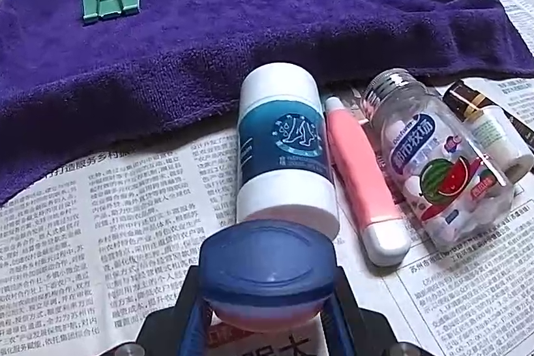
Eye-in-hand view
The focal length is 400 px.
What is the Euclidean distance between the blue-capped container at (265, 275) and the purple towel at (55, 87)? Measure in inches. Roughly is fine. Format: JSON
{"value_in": 5}
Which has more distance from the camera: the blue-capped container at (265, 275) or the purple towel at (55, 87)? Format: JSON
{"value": "purple towel"}
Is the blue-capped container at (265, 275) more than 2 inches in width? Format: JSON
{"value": false}
